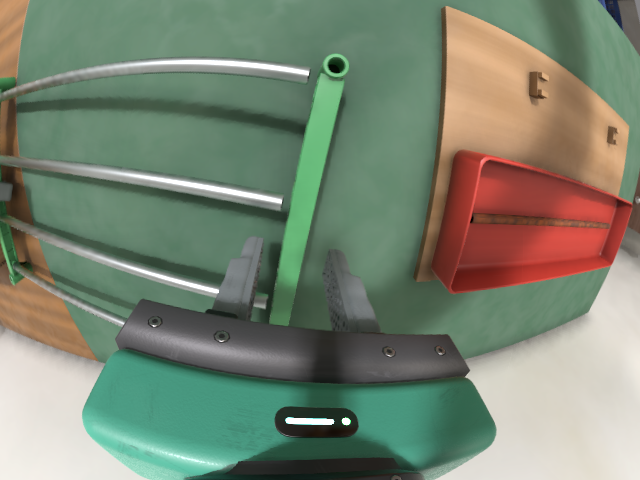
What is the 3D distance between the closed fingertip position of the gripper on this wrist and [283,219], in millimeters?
56

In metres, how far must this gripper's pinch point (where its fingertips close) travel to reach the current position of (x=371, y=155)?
0.10

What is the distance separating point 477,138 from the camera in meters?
0.18

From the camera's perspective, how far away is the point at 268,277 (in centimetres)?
23.3

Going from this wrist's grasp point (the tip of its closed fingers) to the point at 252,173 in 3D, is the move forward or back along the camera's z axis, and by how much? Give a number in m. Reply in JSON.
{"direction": "forward", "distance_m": 0.028}

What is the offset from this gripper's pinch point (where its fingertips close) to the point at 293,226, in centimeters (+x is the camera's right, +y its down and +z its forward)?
(-0.2, -2.0, 1.2)

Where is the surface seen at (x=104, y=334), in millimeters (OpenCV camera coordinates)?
(-297, 130, 252)

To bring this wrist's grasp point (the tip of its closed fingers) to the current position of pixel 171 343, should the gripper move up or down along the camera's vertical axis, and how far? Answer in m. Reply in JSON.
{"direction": "down", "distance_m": 0.017}

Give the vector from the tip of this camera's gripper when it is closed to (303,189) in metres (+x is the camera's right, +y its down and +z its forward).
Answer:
(0.006, -0.043, 0.002)

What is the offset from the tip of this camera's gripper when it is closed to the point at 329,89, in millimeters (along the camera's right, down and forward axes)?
(22, -102, -25)

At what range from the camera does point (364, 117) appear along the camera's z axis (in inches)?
7.13

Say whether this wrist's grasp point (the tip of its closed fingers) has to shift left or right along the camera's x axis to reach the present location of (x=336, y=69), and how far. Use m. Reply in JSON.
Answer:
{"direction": "right", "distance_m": 0.027}

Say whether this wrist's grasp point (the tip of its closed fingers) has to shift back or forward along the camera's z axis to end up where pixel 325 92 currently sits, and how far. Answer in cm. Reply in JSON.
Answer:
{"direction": "back", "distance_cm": 2.4}

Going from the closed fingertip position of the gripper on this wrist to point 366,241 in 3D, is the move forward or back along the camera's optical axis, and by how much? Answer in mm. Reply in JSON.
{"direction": "forward", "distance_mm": 63}

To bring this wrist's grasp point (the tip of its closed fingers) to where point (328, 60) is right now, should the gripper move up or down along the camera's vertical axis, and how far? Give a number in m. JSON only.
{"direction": "up", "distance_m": 0.117}

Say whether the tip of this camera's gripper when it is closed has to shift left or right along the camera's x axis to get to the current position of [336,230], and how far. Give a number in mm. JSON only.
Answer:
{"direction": "right", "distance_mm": 31}

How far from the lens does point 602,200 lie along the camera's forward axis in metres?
0.23

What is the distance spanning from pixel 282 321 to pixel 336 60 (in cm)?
20.1
